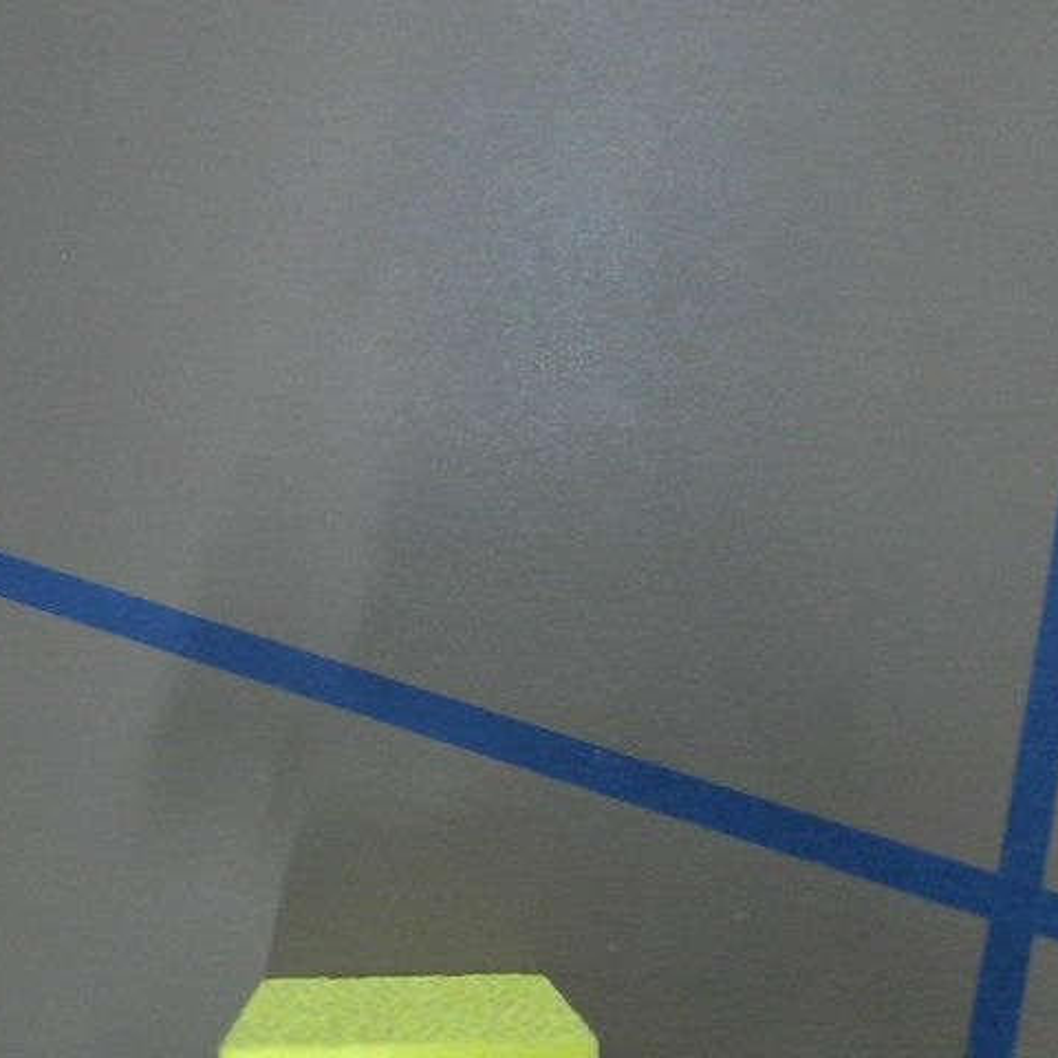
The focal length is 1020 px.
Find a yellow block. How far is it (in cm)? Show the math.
Pixel: (479, 1015)
Edge pixels: (241, 1016), (576, 1016)
Size in pixels = 576 - 241 = 335 px
Physical size ≈ 5.9 cm
Depth = focal length × physical size / size in pixels = 1020 × 5.9 / 335 = 18.0 cm
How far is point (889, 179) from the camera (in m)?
0.266
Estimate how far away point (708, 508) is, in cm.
24.4
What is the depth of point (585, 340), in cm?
25.4
